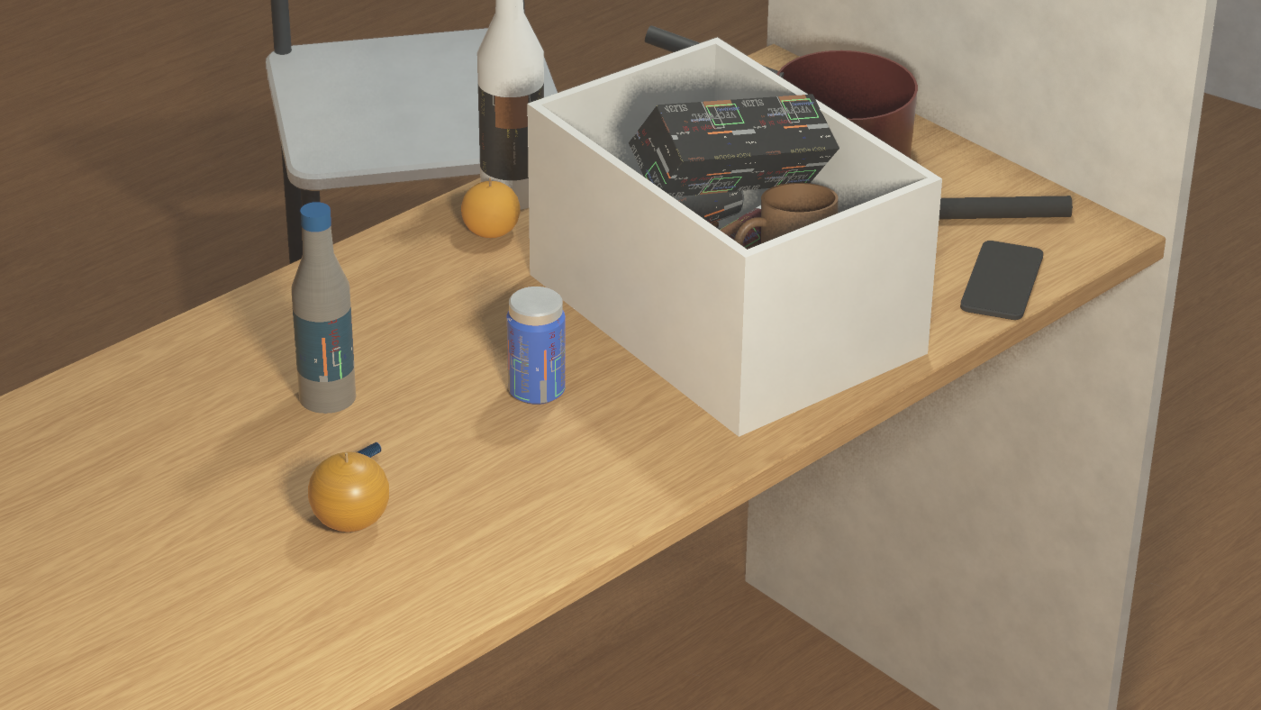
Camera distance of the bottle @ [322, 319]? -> Its depth is about 2.85m.
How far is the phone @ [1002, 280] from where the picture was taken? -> Looks like 3.13m.
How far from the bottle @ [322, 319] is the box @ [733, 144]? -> That's roughly 0.47m.
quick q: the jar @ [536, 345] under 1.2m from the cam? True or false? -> false
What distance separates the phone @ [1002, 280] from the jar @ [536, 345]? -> They're about 0.57m apart.
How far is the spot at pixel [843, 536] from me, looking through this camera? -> Roughly 3.89m.
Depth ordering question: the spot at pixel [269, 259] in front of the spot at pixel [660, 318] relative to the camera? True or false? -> false
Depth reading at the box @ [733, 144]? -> Roughly 2.92m.
